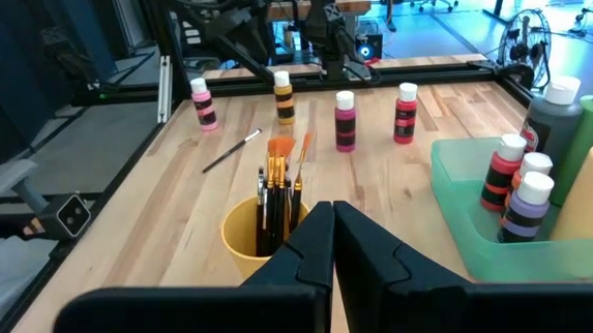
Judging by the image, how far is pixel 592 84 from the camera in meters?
2.393

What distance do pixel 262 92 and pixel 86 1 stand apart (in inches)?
134.62

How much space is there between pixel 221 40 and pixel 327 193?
0.438m

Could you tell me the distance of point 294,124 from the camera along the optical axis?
0.657 metres

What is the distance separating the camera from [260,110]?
2.363 ft

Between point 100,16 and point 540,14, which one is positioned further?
point 100,16

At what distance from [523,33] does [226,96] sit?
7.554 ft

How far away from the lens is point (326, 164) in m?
0.539

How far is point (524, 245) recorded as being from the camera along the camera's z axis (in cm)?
29.6

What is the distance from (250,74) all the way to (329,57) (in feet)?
0.698

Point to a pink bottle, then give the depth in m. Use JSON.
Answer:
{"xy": [200, 102], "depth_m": 0.629}

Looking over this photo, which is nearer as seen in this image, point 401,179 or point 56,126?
point 401,179

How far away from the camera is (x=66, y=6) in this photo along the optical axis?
9.555ft

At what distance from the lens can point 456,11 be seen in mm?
4217

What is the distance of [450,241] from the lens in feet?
1.281

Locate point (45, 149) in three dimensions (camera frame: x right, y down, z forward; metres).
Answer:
(-1.756, -0.120, 2.372)

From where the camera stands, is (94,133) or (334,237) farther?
(94,133)

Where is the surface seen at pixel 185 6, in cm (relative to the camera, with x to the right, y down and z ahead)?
(-22.2, -32.1, 67.0)
